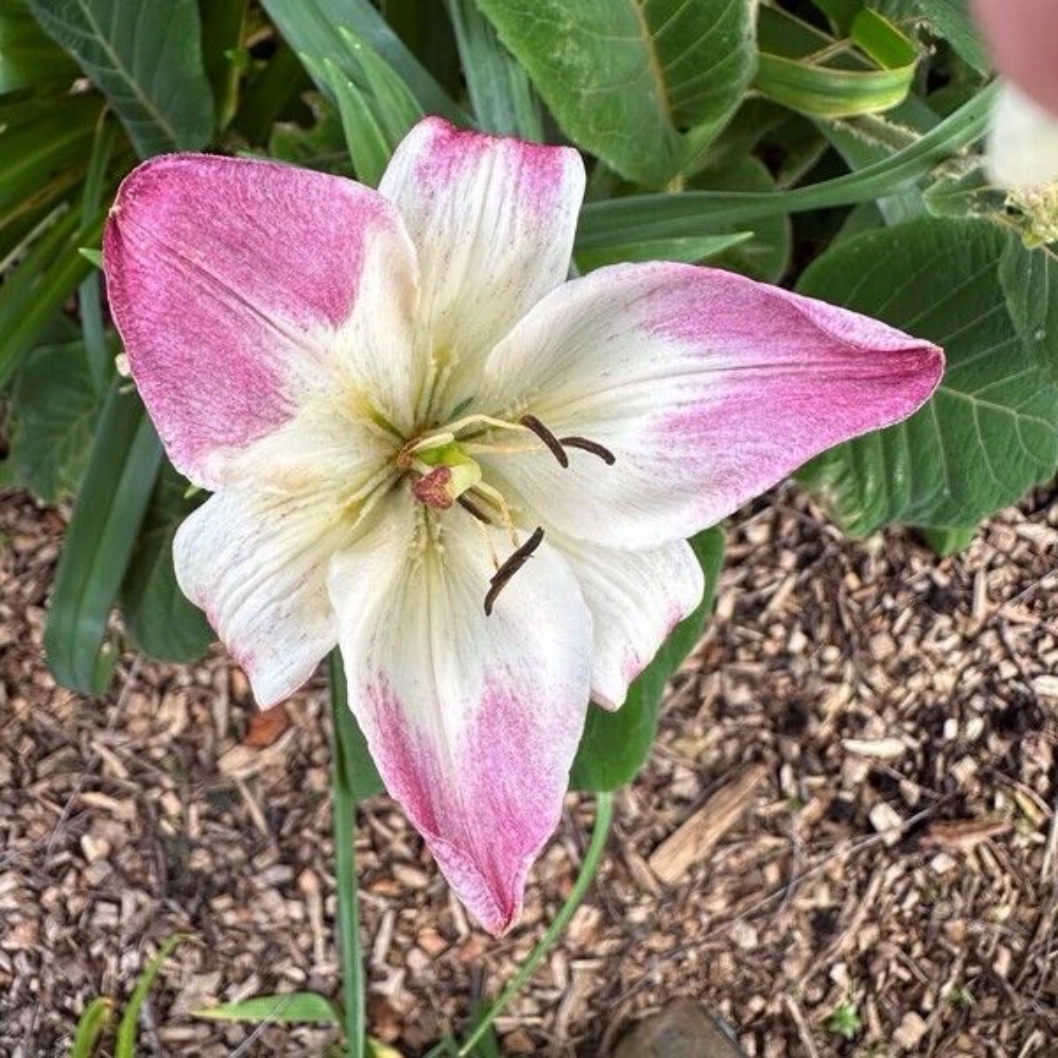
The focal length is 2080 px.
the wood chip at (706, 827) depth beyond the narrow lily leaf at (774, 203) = 254 millimeters
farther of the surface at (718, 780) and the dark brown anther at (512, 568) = the surface at (718, 780)
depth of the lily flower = 403 millimeters
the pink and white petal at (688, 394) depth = 380 millimeters
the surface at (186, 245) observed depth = 343 millimeters
